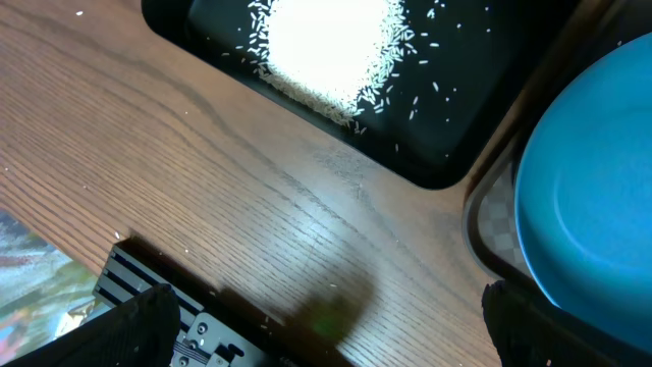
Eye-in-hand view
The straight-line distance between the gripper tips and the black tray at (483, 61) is 0.224m.
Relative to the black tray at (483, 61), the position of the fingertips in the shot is lower.
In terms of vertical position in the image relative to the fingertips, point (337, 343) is further down.
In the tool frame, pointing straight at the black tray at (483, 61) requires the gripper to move up.
